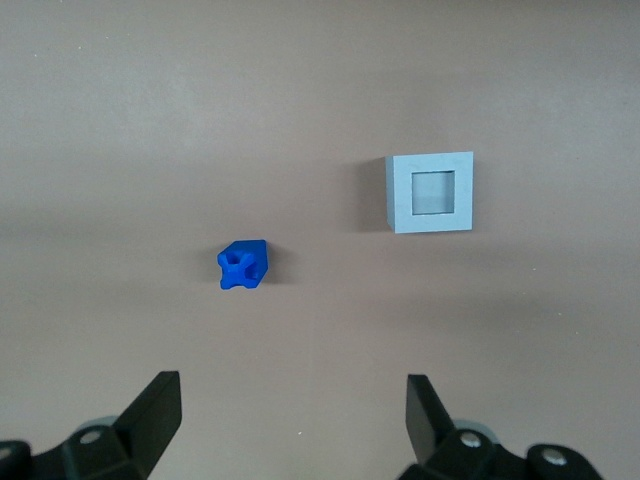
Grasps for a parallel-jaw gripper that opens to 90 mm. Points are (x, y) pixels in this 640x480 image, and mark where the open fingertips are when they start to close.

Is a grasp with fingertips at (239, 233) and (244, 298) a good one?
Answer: Yes

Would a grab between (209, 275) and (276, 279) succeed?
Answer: Yes

